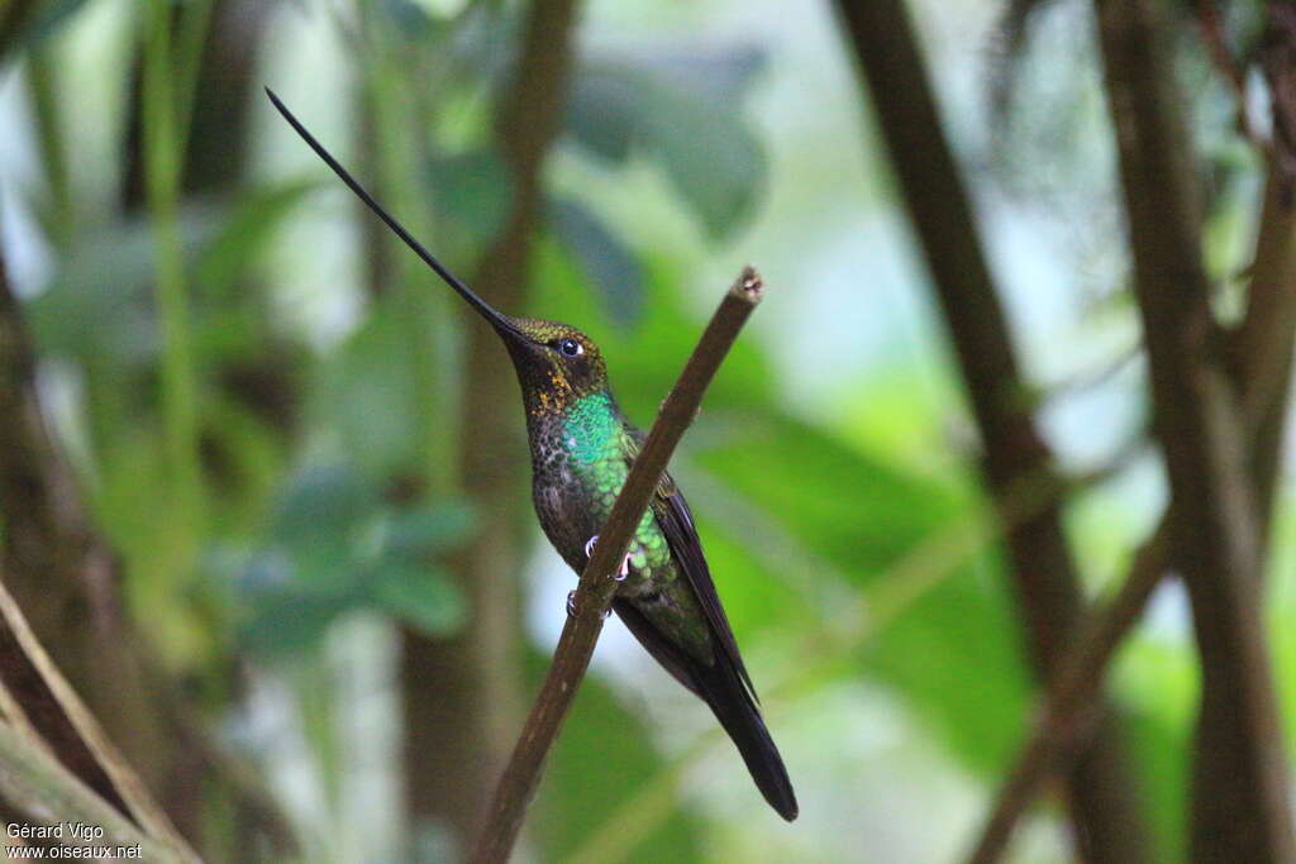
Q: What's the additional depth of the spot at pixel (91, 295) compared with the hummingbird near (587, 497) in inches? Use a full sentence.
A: Measured from the camera, the spot at pixel (91, 295) sits behind the hummingbird near (587, 497) by 6.4in.
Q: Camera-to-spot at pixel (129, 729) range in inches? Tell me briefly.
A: The spot at pixel (129, 729) sits 24.7in from the camera.
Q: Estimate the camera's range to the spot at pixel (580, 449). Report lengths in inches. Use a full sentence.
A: As far as I can tell, the spot at pixel (580, 449) is 22.1in from the camera.
